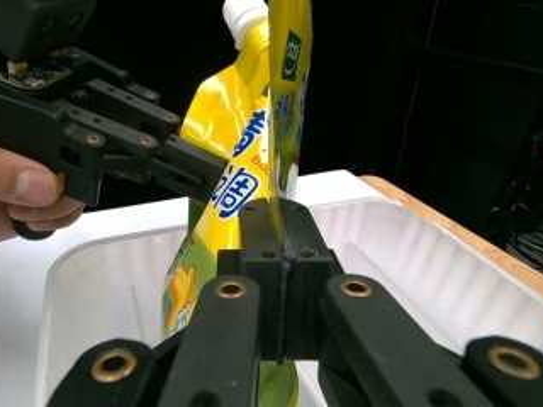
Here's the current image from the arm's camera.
**Question:** the point at (148, 238) further from lens than the tub at (408, 255)
**Answer:** No

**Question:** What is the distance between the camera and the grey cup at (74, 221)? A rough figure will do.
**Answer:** I can't see the grey cup here.

